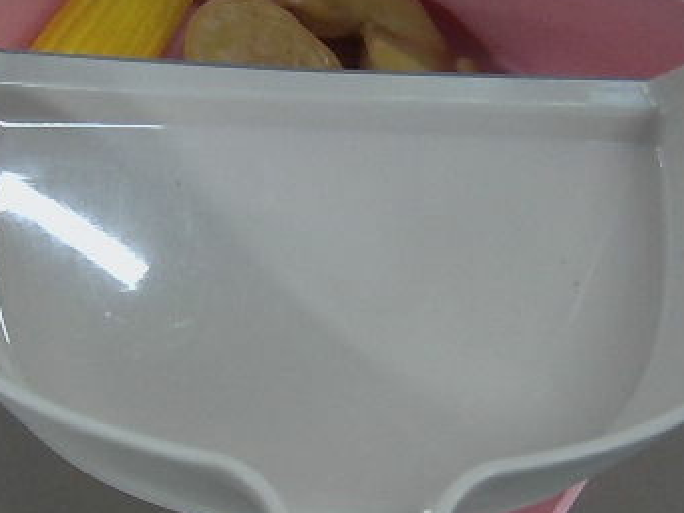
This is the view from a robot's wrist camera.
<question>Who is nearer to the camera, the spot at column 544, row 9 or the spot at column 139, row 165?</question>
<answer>The spot at column 139, row 165</answer>
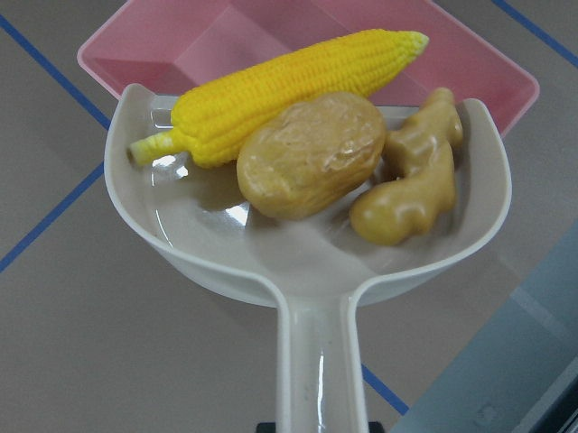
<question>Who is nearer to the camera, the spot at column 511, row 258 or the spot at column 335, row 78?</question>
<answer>The spot at column 335, row 78</answer>
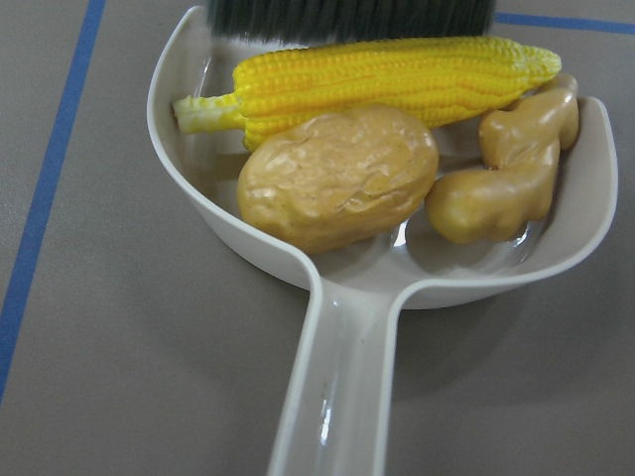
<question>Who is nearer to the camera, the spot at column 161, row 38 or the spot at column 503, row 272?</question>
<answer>The spot at column 503, row 272</answer>
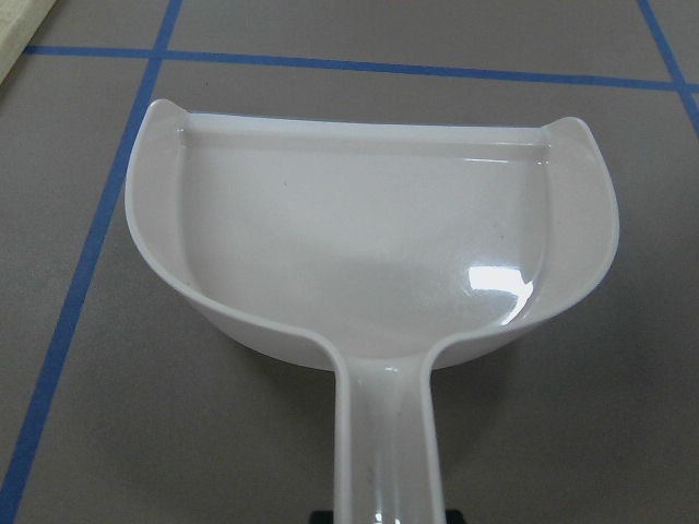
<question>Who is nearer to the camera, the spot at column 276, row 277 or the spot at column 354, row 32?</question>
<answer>The spot at column 276, row 277</answer>
